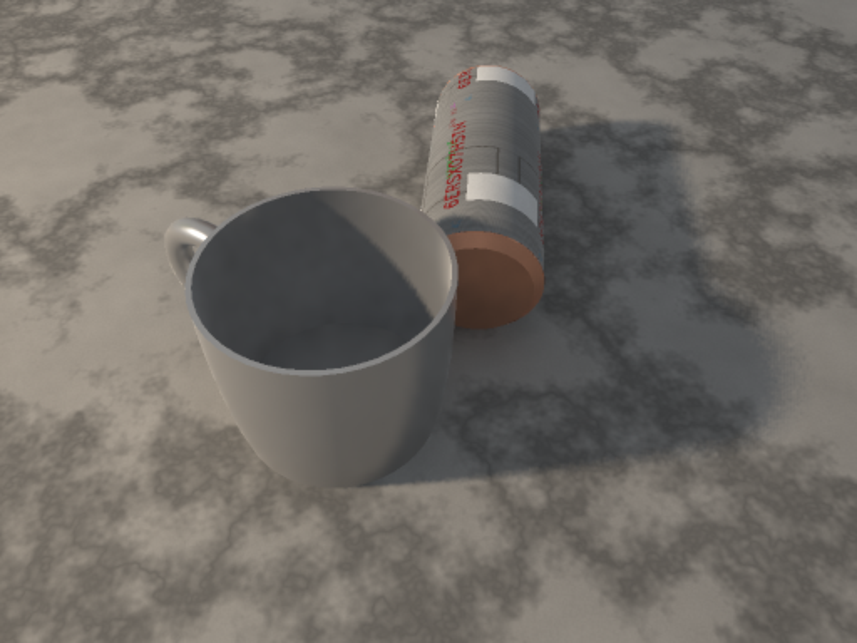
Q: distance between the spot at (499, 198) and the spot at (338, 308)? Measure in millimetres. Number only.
79

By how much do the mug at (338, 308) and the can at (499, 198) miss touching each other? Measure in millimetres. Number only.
6

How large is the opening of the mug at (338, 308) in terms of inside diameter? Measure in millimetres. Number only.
81

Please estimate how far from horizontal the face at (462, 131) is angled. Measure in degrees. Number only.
25

